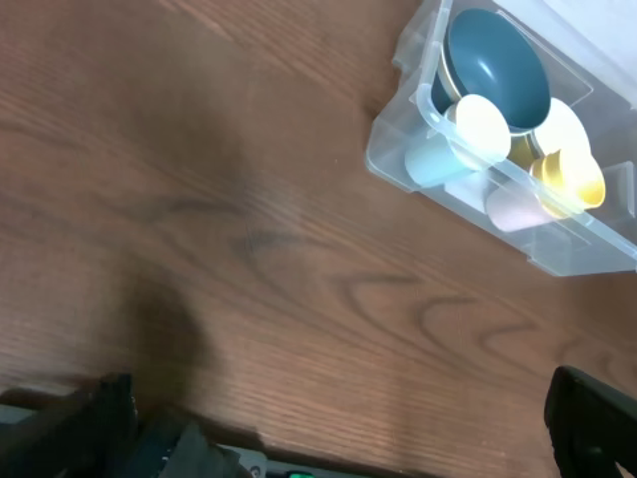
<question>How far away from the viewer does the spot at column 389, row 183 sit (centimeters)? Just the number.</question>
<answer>51</answer>
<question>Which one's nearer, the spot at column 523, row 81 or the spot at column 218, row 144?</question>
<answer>spot at column 218, row 144</answer>
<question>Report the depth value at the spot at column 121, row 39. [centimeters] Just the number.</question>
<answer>42</answer>
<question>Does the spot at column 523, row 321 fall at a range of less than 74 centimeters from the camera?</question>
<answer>Yep.</answer>
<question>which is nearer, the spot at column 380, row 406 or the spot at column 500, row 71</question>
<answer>spot at column 380, row 406</answer>
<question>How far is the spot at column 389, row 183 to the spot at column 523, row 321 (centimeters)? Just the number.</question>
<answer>25</answer>
